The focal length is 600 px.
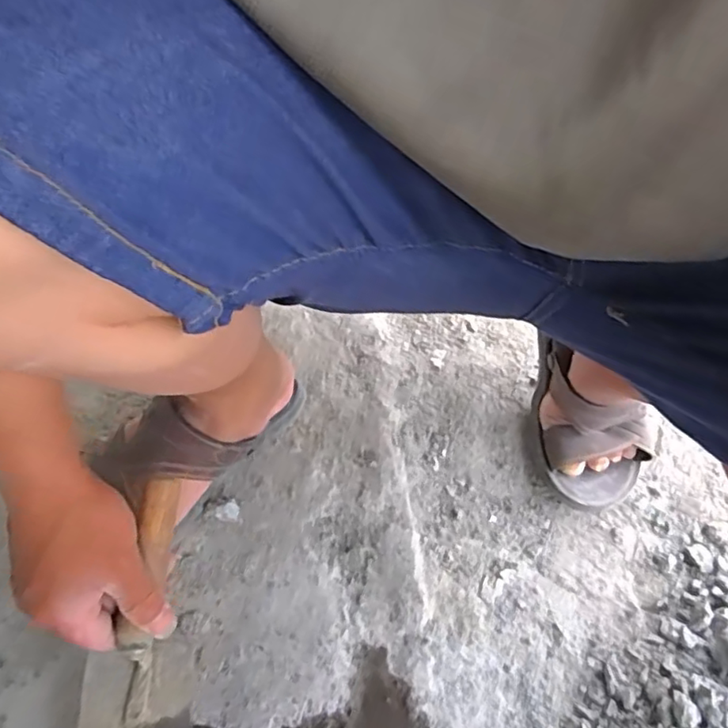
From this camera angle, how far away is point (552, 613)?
1.680 feet

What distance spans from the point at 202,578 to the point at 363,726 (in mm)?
170

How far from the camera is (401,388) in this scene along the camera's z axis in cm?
63.4

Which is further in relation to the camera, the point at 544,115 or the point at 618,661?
the point at 618,661

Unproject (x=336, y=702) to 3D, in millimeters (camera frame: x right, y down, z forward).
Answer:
(-19, 254, 453)

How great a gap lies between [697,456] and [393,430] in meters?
0.31

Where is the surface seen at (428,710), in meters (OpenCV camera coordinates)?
(0.050, 0.261, 0.453)

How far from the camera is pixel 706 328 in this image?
296 millimetres

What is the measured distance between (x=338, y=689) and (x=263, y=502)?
0.543 ft

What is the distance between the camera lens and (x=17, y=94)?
129 millimetres

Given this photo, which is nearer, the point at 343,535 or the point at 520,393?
the point at 343,535

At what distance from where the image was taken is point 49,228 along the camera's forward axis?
14.4 cm

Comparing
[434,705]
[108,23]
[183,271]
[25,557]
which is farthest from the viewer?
[434,705]

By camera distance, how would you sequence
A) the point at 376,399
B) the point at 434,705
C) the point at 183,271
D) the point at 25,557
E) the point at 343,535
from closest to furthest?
the point at 183,271 < the point at 25,557 < the point at 434,705 < the point at 343,535 < the point at 376,399

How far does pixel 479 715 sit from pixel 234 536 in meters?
0.24

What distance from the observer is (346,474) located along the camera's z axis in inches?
22.21

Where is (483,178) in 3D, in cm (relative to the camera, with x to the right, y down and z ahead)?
(4.4, -6.8, 21.8)

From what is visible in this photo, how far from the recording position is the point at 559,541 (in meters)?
0.56

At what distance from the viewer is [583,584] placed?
20.94 inches

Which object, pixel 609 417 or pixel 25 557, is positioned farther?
pixel 609 417

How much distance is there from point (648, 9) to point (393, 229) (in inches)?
5.00

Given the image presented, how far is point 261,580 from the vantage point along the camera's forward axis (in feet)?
1.65

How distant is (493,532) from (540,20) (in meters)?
0.46
